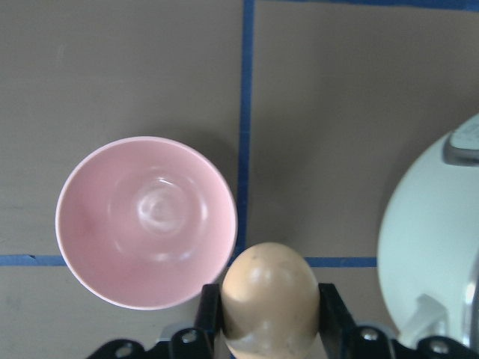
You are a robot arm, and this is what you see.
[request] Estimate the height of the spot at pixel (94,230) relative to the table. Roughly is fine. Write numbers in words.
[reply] Three centimetres
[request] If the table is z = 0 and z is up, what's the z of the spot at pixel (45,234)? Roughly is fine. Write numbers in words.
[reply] Zero centimetres
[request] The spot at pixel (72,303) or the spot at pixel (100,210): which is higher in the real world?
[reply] The spot at pixel (100,210)
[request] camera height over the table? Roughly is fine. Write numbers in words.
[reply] Thirty-one centimetres
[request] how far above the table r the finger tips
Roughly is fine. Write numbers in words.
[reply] Sixteen centimetres
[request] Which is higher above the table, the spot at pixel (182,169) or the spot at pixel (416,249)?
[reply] The spot at pixel (416,249)
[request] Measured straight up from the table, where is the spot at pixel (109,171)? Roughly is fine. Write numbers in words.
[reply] Four centimetres
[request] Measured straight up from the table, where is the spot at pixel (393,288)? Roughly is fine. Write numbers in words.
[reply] Four centimetres
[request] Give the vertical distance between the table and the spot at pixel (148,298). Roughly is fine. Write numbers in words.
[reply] Five centimetres
